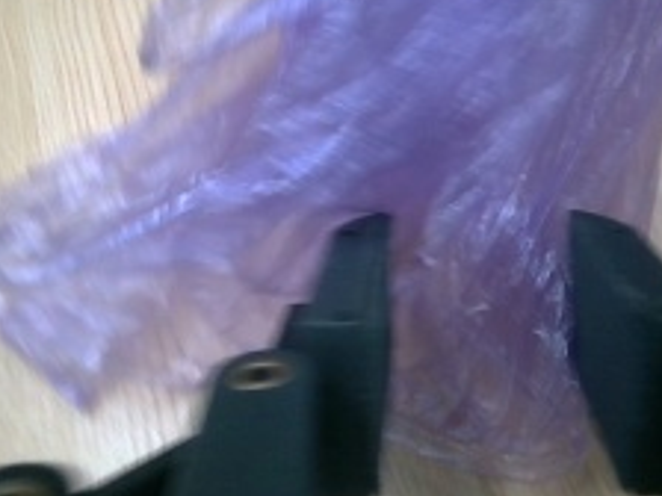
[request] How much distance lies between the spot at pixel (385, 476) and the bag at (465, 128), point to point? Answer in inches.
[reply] 2.6 inches
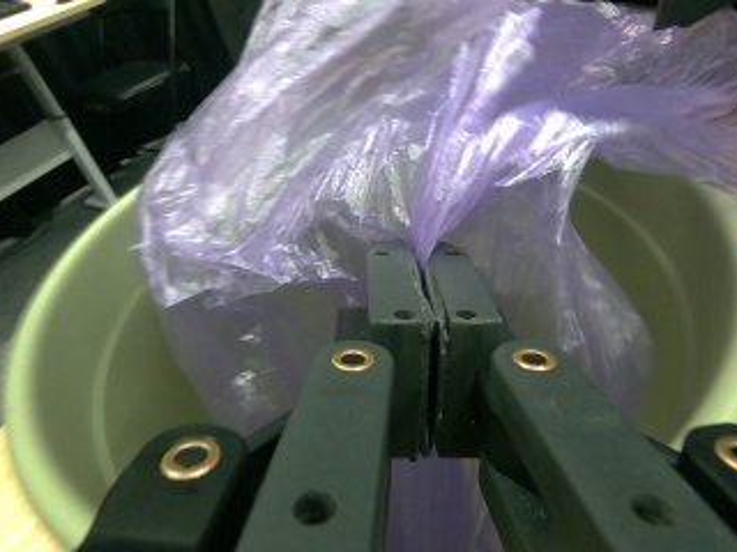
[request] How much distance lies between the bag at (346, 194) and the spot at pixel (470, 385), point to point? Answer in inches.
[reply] 2.7 inches
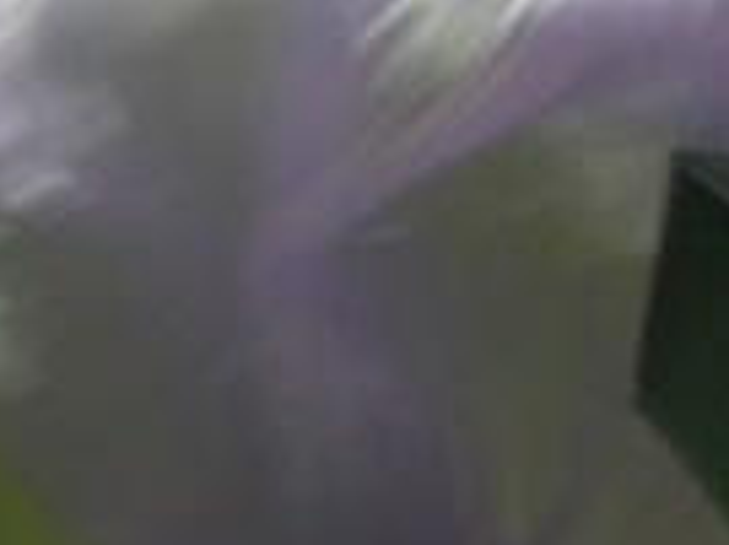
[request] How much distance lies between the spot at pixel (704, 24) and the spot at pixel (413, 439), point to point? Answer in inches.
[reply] 2.2 inches
